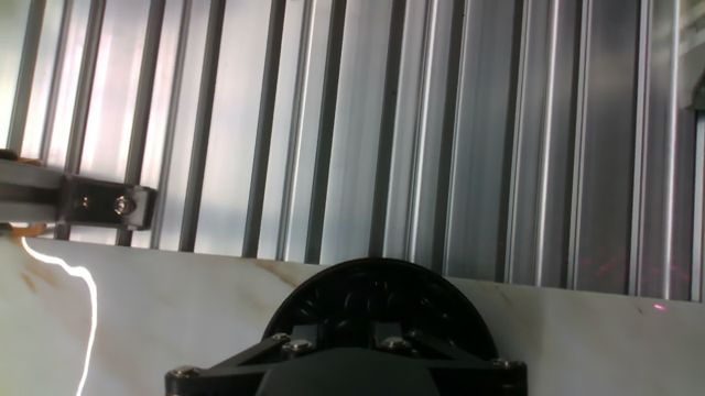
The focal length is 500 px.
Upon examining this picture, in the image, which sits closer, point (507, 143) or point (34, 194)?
point (34, 194)

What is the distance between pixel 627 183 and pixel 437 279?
14.8 cm

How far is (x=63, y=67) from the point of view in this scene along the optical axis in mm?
330

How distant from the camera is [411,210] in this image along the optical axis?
318 mm

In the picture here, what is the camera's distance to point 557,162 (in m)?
0.320

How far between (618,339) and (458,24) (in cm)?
22.3

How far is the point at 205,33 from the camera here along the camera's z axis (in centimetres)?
33.1

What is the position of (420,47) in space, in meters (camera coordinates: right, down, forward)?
(0.043, -0.096, 0.329)

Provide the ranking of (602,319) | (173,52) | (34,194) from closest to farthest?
(34,194) < (602,319) < (173,52)

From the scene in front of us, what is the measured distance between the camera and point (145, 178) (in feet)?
1.055

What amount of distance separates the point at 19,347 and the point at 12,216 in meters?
0.112

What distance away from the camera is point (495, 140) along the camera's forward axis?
32.2 centimetres

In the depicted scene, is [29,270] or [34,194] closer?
[34,194]

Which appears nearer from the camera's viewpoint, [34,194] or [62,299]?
[34,194]

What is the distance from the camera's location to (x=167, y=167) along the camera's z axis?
32.2 centimetres

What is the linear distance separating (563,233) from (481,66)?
0.120 m

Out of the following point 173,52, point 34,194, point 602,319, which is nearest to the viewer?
point 34,194

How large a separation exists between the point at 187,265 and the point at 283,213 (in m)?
0.068

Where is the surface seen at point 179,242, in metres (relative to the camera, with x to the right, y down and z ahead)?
(-0.112, 0.031, 0.317)

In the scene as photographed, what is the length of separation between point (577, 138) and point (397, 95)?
11.9 centimetres

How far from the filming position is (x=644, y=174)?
1.048ft

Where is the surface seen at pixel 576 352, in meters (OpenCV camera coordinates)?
(0.135, 0.097, 0.306)

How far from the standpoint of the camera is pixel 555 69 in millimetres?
327
